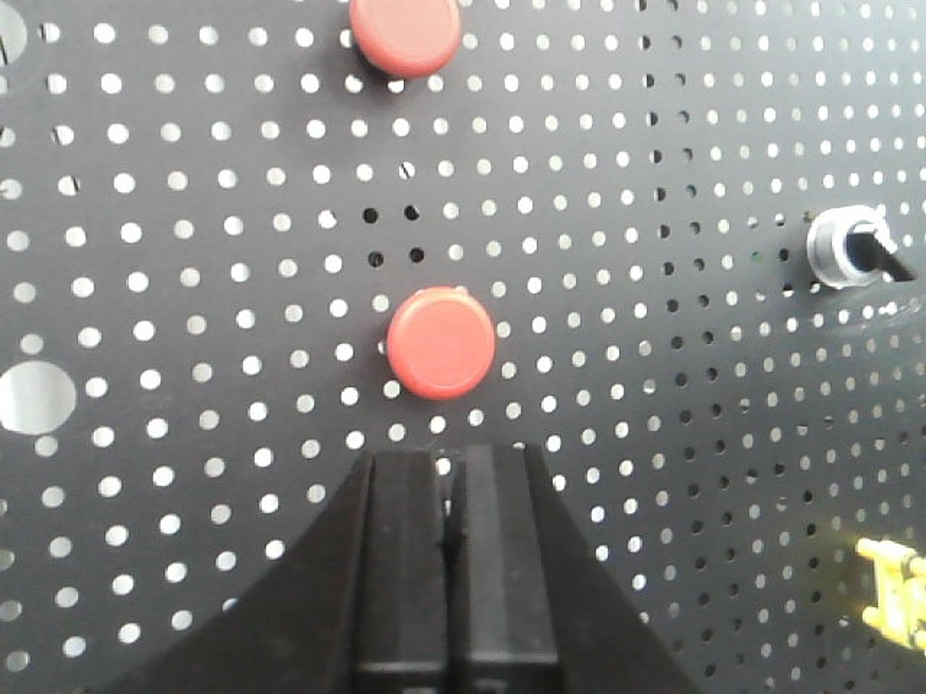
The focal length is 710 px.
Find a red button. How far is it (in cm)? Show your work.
Location: (440, 341)
Edges: (441, 286), (441, 399)
Size in the image = 399 - 286 = 113 px
True size ≈ 3.9 cm
Distance = focal length · true size / size in the image = 710 · 3.9 / 113 = 24.5 cm
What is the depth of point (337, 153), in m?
0.25
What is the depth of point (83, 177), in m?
0.22
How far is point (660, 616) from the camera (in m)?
0.30
